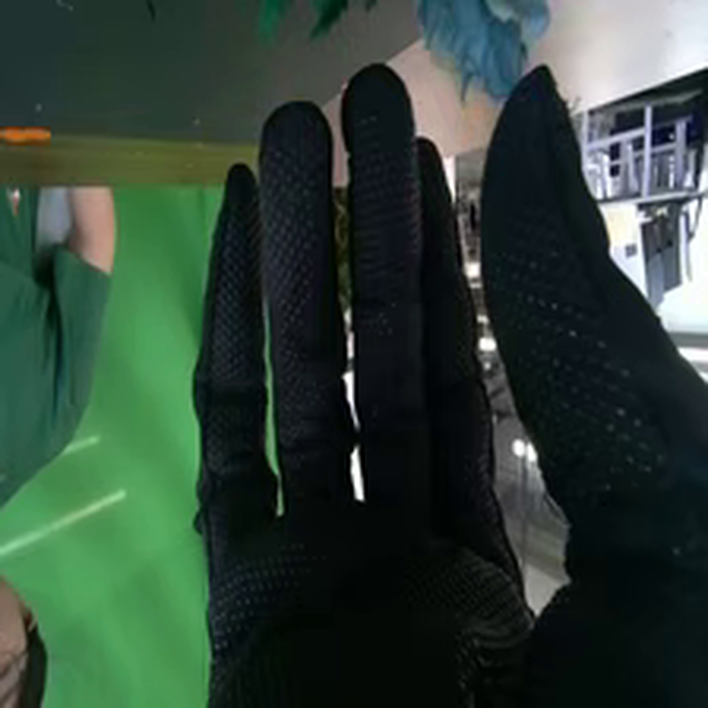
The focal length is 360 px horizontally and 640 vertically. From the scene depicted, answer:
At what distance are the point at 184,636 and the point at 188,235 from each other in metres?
0.81

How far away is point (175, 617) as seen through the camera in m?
1.27

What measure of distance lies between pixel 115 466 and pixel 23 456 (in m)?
0.50

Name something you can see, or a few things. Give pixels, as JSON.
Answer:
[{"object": "blue flower", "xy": [482, 39]}]

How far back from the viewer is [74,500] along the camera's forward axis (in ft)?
3.51

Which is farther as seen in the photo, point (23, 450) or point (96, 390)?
point (96, 390)

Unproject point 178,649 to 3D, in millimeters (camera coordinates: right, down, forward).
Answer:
(-647, 606, 1282)

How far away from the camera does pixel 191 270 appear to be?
3.997ft

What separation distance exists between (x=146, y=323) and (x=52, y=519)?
0.41 meters

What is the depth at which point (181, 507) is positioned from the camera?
1256mm

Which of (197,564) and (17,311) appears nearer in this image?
(17,311)

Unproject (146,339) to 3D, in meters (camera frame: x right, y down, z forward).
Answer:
(-0.685, -0.022, 1.156)

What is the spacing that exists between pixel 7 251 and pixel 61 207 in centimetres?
12.4

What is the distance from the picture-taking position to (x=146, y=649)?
122.3cm

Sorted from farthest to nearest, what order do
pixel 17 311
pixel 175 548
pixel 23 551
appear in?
pixel 175 548 → pixel 23 551 → pixel 17 311

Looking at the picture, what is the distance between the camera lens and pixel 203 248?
1236mm

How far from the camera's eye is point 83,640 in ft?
3.65

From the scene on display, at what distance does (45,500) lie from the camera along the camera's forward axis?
1030 mm
